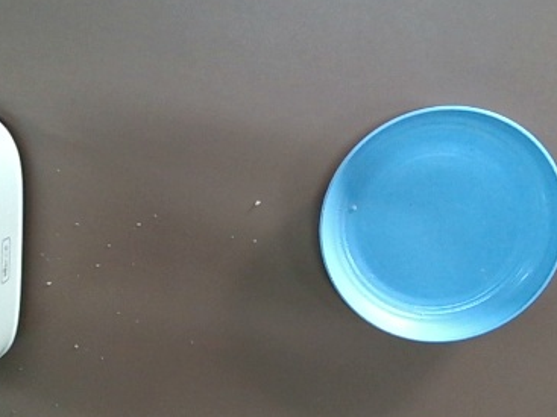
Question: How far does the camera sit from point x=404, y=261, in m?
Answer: The distance from the camera to point x=404, y=261 is 0.499 m.

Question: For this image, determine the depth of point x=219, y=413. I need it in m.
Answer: The camera sees point x=219, y=413 at a depth of 0.548 m.

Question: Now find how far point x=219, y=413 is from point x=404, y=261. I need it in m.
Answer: The segment joining point x=404, y=261 and point x=219, y=413 has a length of 0.224 m.

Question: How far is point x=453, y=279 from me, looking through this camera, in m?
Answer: By my estimate, point x=453, y=279 is 0.502 m from the camera.

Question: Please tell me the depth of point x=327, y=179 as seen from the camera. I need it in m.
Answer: Seen from the camera, point x=327, y=179 lies at a depth of 0.490 m.

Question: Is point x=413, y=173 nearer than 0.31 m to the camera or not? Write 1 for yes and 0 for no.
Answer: 0

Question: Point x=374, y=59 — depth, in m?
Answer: Point x=374, y=59 appears at a camera distance of 0.465 m.

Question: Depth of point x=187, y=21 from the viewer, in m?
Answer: Seen from the camera, point x=187, y=21 lies at a depth of 0.459 m.

